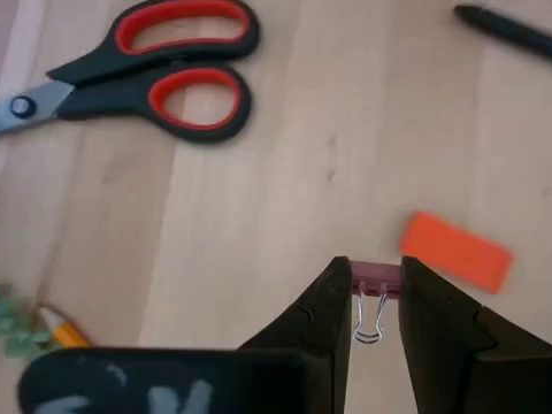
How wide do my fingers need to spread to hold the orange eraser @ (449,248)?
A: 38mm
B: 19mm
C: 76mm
B
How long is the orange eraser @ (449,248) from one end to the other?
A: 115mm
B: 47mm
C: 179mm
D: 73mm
B
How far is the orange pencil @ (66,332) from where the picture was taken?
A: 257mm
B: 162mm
B
